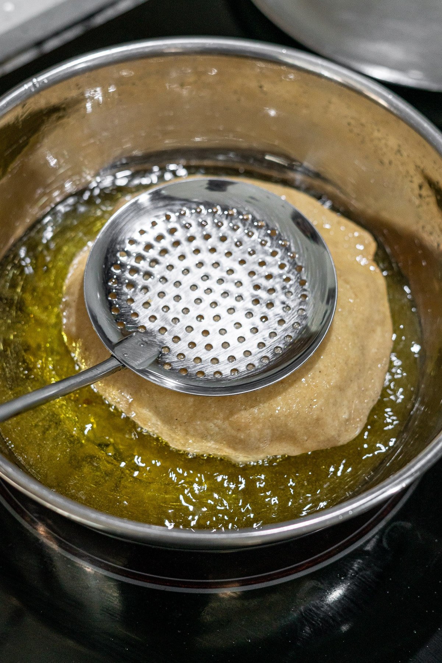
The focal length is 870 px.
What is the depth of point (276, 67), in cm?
45.2
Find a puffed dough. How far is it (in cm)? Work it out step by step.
Pixel: (284, 402)
Opposite edges: (120, 407), (390, 328)
Span in pixels = sqrt((390 - 120)^2 + (407 - 328)^2) = 281 px
True span ≈ 13.4 cm
Depth = focal length * true span / span in pixels = 870 * 13.4 / 281 = 41.5 cm
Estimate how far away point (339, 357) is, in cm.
41.8
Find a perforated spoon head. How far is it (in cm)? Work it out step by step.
Pixel: (211, 285)
Opposite edges: (86, 265), (335, 307)
Span in pixels = sqrt((335 - 86)^2 + (307 - 265)^2) = 253 px
True span ≈ 12.2 cm
Depth = focal length * true span / span in pixels = 870 * 12.2 / 253 = 42.0 cm
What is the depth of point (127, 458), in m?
0.407
